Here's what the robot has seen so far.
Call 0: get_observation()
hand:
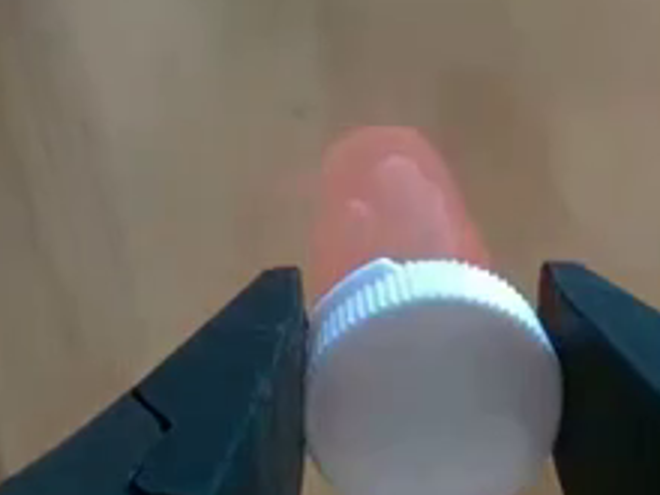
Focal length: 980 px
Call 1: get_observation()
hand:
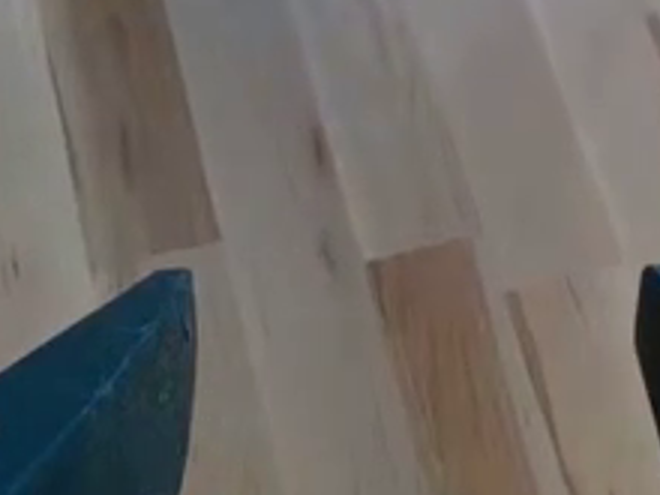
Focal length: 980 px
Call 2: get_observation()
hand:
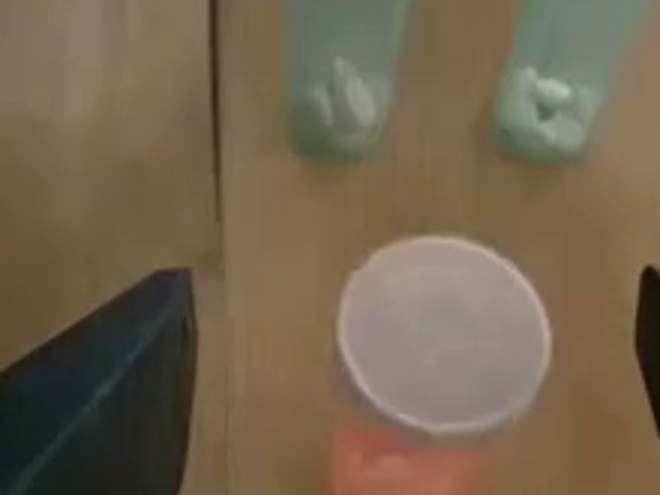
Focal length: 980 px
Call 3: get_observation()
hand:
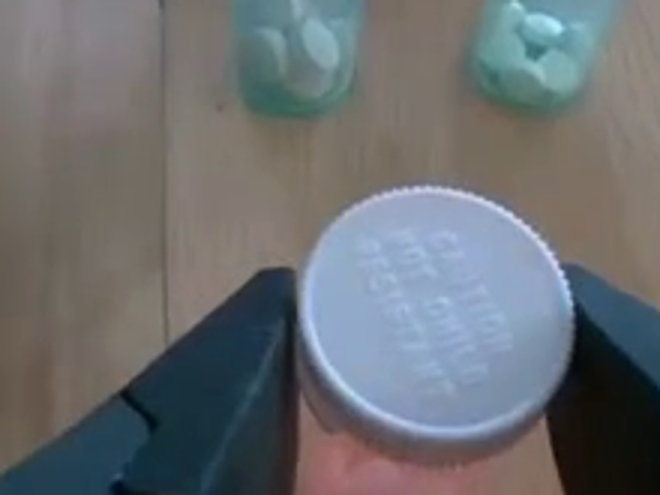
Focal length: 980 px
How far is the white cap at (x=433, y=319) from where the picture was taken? 9.3 cm
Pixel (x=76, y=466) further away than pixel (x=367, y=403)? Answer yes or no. No
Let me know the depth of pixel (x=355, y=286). 9.5 cm
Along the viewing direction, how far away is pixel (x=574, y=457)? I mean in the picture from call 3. 9.5 cm
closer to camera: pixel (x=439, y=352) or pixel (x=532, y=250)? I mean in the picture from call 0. Pixel (x=439, y=352)
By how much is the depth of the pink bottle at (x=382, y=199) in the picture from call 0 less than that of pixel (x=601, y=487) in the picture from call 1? 15.9 cm
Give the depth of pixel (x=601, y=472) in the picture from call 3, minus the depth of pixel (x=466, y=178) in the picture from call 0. -8.5 cm
